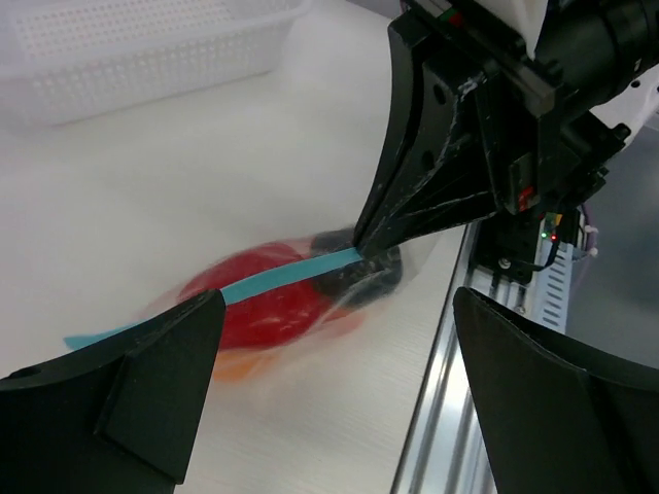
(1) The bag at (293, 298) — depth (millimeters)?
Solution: 257mm
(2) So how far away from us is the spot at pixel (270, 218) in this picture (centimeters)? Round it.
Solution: 43cm
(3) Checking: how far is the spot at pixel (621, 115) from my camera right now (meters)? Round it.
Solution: 0.35m
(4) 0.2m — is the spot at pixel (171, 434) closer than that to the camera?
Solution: yes
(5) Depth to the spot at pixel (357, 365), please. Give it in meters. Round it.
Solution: 0.37m
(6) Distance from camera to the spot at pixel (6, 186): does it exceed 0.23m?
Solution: yes
